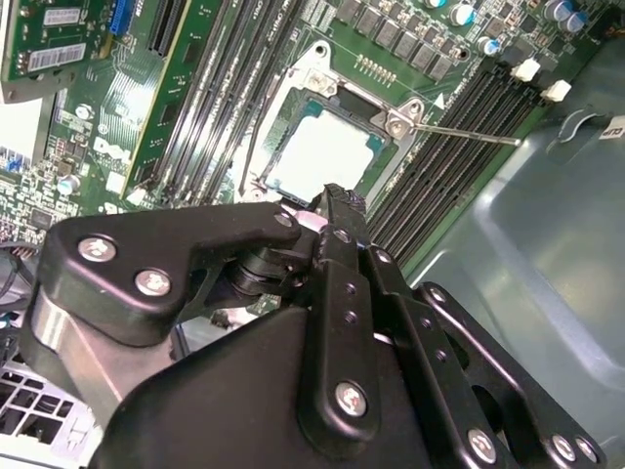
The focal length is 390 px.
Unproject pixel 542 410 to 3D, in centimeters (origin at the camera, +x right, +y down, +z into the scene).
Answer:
(5.4, 4.1, 8.9)

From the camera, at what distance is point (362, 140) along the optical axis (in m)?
0.200

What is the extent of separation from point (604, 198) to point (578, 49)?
0.265 feet

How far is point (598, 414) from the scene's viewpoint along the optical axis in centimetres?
12.7

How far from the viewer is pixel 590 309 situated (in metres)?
0.144

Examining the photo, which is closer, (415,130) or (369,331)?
(369,331)

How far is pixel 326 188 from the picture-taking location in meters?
0.159

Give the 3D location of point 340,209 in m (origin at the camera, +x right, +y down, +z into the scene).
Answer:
(0.011, -0.009, 0.146)

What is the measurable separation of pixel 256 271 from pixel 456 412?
2.31 inches

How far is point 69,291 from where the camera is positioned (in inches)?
2.48

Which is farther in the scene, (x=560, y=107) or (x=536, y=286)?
(x=560, y=107)

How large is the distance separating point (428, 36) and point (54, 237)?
17.9cm

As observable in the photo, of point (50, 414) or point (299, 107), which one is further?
point (50, 414)

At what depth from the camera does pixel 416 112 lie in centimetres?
20.0

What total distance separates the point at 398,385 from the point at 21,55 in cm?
14.9

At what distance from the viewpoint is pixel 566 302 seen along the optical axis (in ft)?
0.504

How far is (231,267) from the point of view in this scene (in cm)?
10.7

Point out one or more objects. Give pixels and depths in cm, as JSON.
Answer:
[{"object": "hinge", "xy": [398, 125], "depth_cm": 19.9}]
